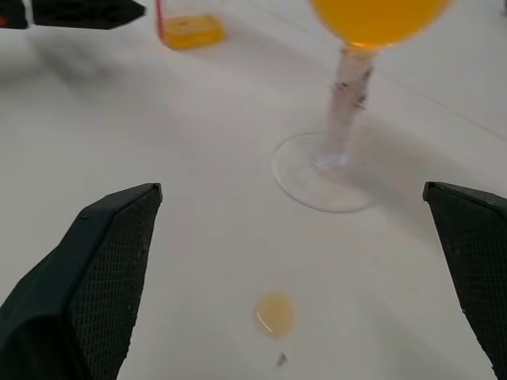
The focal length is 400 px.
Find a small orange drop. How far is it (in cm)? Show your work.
Location: (274, 313)
Edge pixels: (274, 292), (274, 336)
Size in the image = 336 - 292 = 44 px
Real size ≈ 1.9 cm
Depth = focal length · real size / size in the image = 400 · 1.9 / 44 = 17.3 cm
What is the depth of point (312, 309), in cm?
17.7
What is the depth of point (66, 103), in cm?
27.4
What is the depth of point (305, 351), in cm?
16.3
